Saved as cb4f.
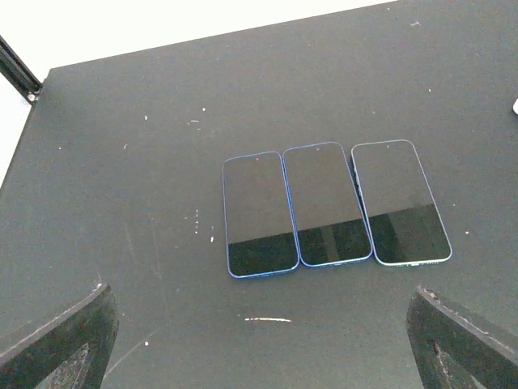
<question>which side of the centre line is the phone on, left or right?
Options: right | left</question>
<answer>right</answer>
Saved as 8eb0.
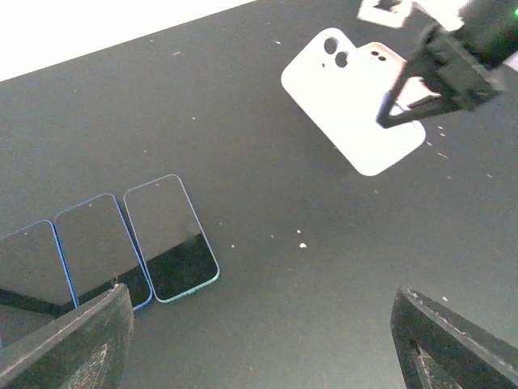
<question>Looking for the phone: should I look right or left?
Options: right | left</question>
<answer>left</answer>
